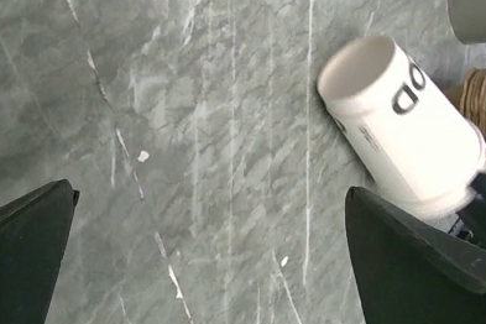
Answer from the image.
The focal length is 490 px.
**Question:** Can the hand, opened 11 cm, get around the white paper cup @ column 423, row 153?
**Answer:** Yes.

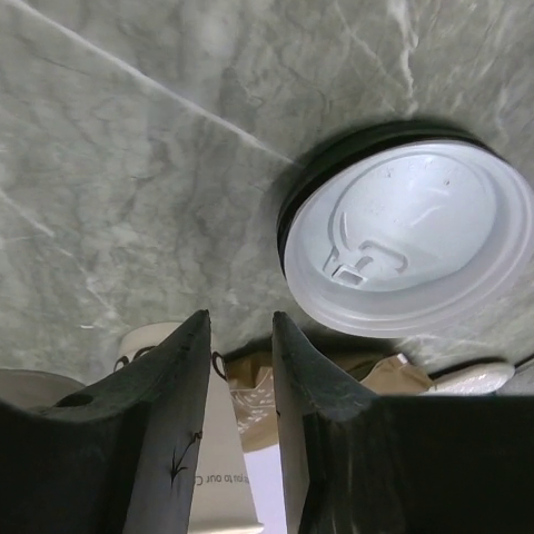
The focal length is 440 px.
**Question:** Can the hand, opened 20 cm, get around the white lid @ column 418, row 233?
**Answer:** Yes.

